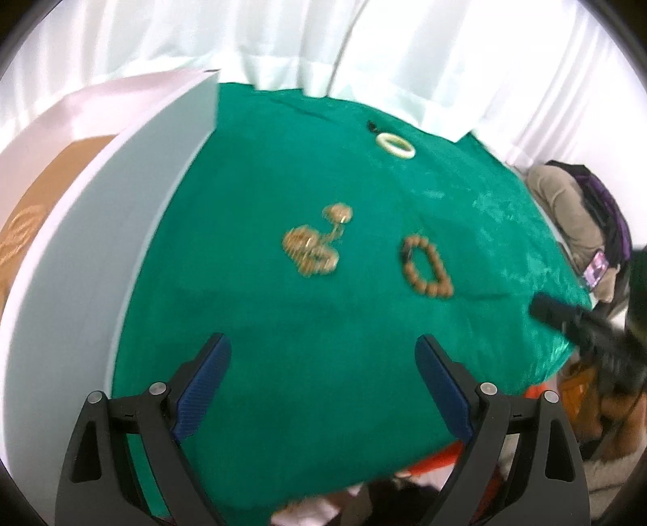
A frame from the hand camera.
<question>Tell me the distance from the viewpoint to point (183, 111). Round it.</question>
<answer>Approximately 18 centimetres.</answer>
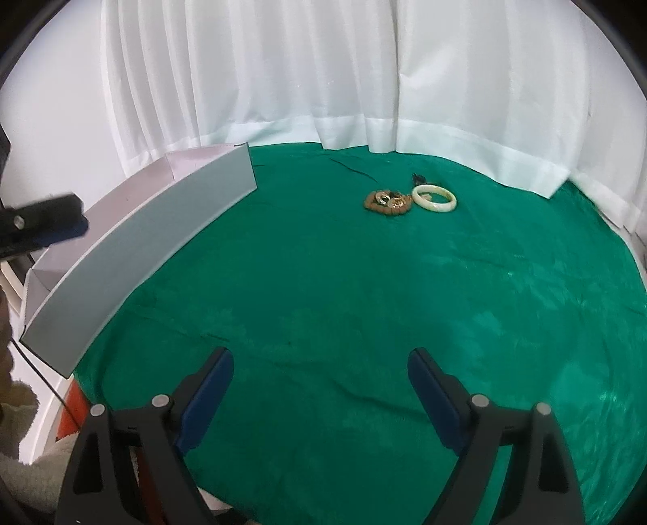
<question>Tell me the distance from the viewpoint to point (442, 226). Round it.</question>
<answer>Approximately 32 centimetres.</answer>
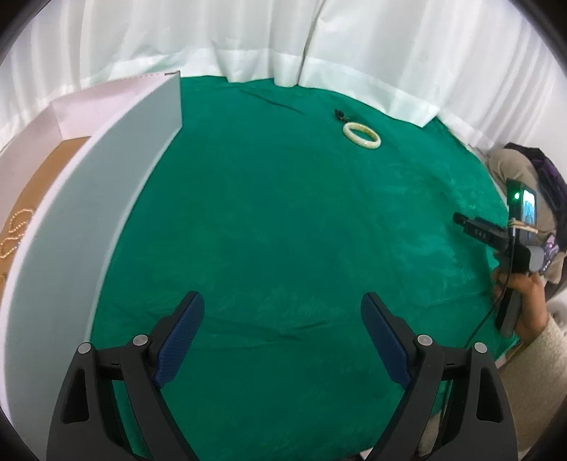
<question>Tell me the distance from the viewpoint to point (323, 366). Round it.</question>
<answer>Approximately 15 centimetres.</answer>
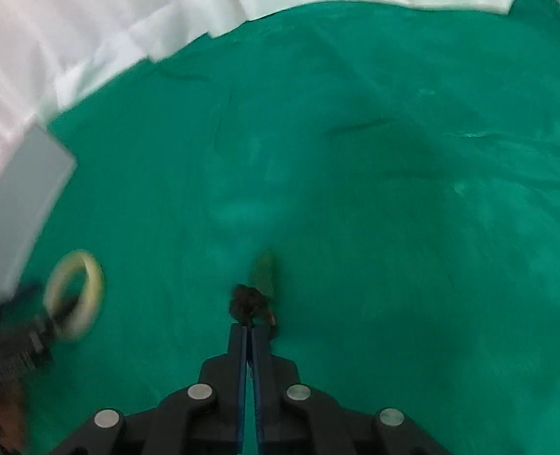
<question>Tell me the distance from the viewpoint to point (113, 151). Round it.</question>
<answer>Approximately 33 centimetres.</answer>
